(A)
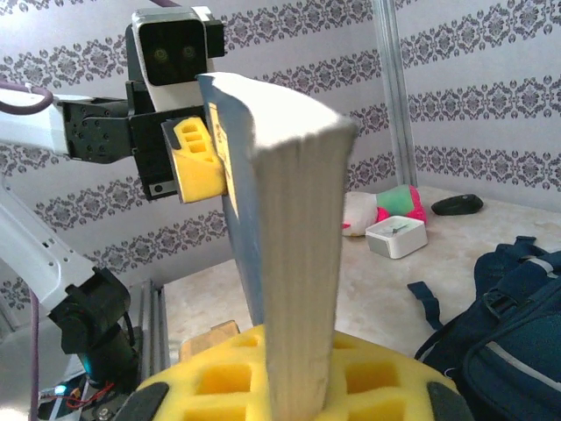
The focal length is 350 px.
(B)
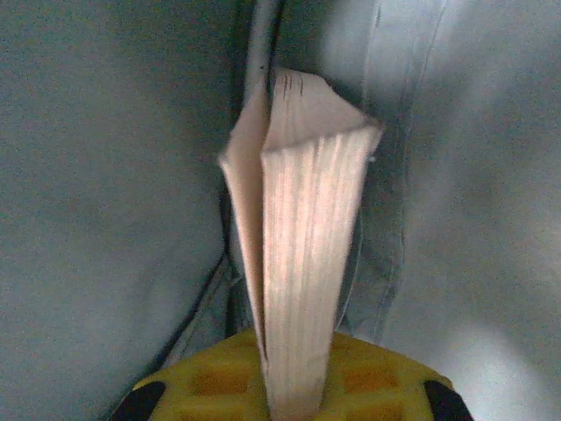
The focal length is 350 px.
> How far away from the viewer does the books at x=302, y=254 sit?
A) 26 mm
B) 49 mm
B) 49 mm
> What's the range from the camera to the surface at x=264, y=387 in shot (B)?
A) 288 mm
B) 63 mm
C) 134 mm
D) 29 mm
B) 63 mm
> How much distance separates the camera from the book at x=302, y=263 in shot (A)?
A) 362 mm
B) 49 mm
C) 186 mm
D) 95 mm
B) 49 mm
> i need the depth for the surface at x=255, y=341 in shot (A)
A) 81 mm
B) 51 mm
A) 81 mm
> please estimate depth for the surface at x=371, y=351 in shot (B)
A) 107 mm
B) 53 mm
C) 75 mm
C) 75 mm
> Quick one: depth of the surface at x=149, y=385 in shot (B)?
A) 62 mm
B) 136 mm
A) 62 mm
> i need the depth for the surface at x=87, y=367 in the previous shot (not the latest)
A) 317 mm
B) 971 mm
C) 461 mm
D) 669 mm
C) 461 mm
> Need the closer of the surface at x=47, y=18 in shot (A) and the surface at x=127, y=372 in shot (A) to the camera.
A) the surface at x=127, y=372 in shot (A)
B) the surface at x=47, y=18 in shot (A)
A) the surface at x=127, y=372 in shot (A)
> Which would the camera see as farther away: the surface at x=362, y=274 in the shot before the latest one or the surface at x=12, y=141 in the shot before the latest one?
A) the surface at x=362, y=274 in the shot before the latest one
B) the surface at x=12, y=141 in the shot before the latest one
A) the surface at x=362, y=274 in the shot before the latest one
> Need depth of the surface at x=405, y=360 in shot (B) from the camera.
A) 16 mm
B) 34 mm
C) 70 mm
C) 70 mm
